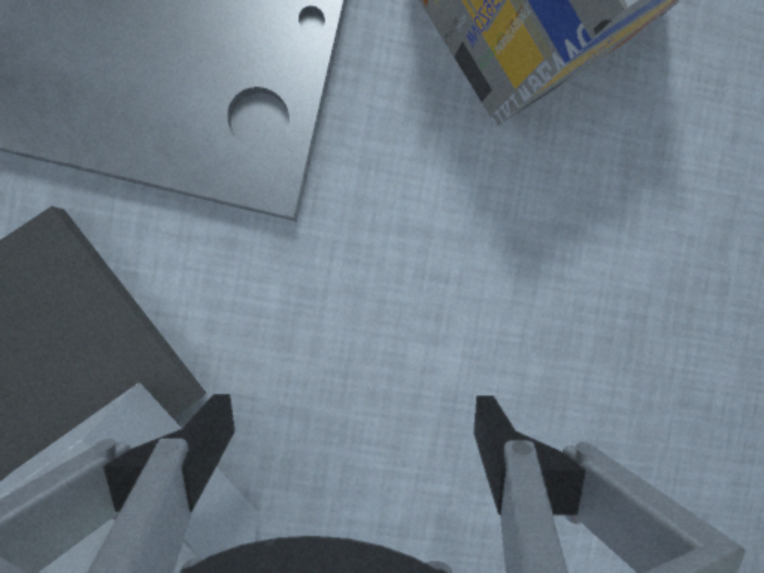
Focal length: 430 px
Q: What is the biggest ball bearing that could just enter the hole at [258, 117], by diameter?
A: 2.4 cm
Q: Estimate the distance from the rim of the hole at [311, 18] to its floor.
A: 0.5 cm
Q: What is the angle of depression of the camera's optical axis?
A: 84°
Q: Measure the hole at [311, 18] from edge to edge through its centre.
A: 1.1 cm
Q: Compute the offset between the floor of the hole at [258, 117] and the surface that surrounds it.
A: 0.6 cm
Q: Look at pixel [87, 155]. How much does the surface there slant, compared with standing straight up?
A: 90°
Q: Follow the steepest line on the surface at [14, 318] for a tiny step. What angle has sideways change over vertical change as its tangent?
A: 90°
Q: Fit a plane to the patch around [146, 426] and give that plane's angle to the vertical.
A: 0°
